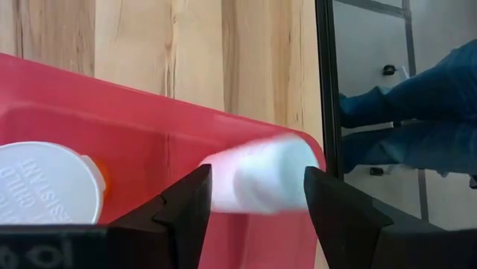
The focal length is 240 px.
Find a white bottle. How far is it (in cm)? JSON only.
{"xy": [260, 178], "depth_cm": 11.6}
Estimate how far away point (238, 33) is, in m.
0.197
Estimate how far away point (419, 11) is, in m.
1.665
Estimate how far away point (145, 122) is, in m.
0.162
